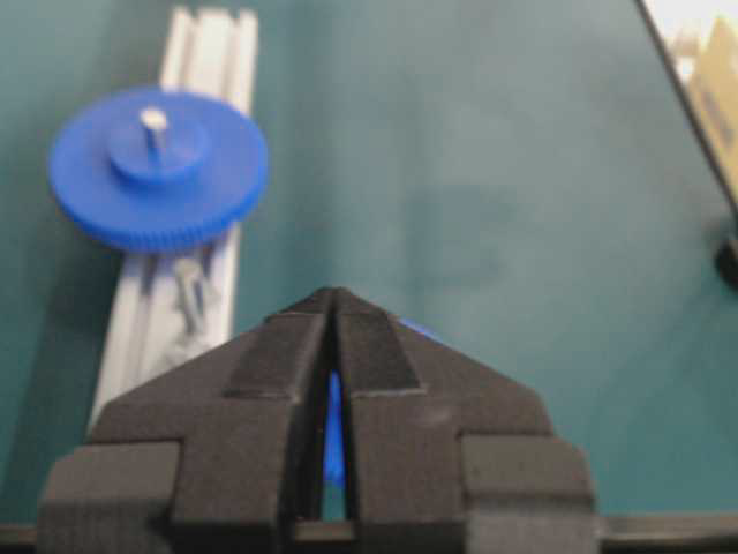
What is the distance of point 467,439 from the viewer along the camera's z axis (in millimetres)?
89

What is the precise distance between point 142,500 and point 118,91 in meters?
0.499

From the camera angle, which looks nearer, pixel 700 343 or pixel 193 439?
pixel 193 439

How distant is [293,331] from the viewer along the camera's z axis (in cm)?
12.9

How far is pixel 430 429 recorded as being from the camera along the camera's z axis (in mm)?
90

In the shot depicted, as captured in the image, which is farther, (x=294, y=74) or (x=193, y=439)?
(x=294, y=74)

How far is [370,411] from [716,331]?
0.421 meters

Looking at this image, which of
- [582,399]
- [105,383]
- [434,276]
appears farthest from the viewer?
[434,276]

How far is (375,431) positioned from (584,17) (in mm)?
635

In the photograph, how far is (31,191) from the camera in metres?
0.470

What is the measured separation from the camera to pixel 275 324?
0.435ft

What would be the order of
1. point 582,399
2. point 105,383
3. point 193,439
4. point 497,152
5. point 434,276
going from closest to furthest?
point 193,439 < point 105,383 < point 582,399 < point 434,276 < point 497,152

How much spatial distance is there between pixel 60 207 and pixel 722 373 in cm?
39.9

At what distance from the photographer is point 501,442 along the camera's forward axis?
3.44 inches

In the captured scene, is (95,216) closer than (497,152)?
Yes

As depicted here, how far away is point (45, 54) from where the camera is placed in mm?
551

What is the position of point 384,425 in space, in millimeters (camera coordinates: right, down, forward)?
(4, 19, 91)

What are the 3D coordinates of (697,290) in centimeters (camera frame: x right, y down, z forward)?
(21.9, 1.2, 46.9)

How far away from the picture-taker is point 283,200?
0.484 metres

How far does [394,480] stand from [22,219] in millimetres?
429

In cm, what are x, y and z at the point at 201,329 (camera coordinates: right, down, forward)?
(-8.3, 3.1, 39.4)

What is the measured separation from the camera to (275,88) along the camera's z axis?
550mm

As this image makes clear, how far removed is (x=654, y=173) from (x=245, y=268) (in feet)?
0.995
